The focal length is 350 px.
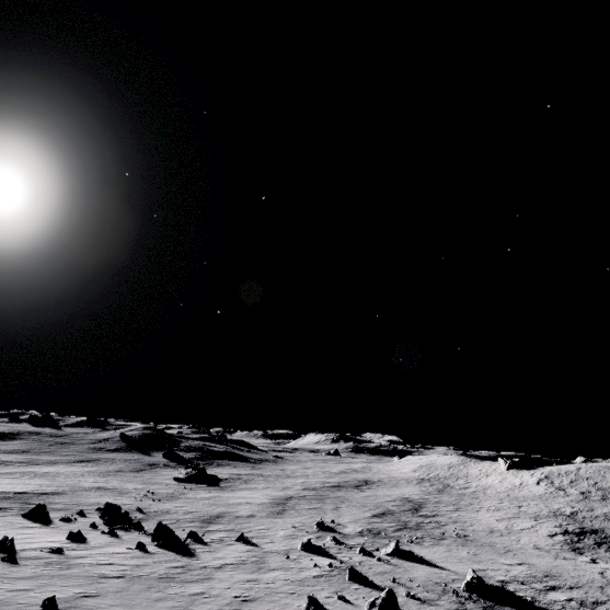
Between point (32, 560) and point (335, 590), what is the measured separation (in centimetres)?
1606

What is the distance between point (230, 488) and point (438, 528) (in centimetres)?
3436

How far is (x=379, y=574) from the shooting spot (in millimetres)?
21141

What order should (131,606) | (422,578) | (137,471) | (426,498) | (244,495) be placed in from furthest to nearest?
(137,471)
(426,498)
(244,495)
(422,578)
(131,606)

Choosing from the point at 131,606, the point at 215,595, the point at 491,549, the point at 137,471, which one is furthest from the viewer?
the point at 137,471

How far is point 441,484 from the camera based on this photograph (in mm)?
68607

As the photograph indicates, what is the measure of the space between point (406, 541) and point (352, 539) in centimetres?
485

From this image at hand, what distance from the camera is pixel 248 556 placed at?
2305 centimetres

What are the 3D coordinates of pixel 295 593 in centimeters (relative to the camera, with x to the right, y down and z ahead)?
(-47, 1486, 1720)

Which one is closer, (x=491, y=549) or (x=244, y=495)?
(x=491, y=549)

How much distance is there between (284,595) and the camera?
1677 cm

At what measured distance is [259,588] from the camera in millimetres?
17196

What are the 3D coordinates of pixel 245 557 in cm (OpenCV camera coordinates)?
(-390, 1707, 2272)

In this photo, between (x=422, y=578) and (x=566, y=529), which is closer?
(x=422, y=578)

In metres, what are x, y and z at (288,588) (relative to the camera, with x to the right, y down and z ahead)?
(-0.83, 15.02, 17.68)

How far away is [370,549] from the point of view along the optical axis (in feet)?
87.3

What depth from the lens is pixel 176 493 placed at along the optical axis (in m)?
48.3

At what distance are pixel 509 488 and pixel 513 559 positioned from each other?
41.9m

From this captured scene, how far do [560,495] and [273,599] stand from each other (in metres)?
59.5

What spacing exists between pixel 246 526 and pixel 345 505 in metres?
18.4

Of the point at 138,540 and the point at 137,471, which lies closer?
the point at 138,540

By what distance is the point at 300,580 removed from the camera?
19.0m

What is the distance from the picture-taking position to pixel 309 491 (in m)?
57.0
